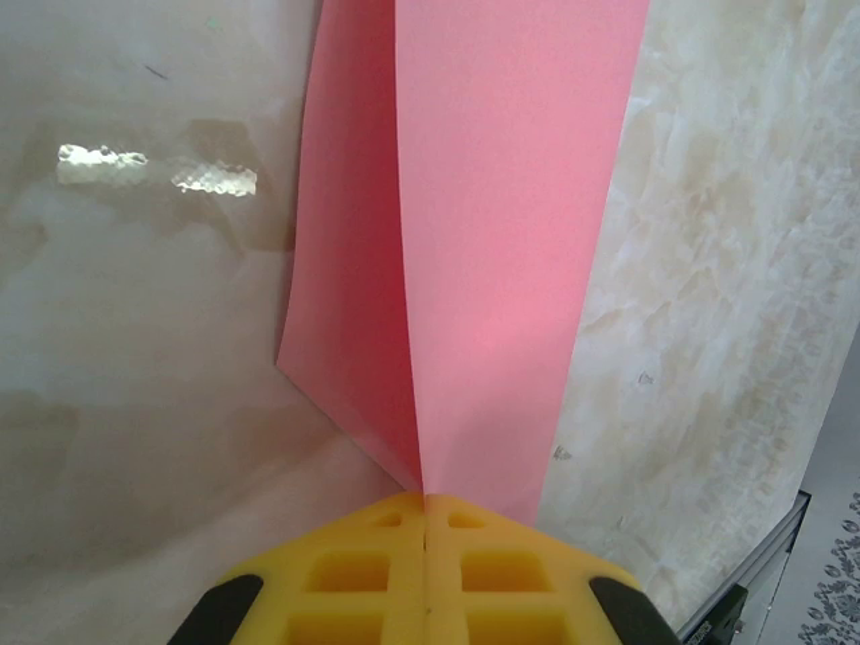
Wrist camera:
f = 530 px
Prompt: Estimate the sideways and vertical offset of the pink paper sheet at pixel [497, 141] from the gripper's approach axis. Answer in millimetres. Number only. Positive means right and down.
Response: 15, -58

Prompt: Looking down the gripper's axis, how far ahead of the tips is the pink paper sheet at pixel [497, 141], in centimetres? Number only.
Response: 4.9

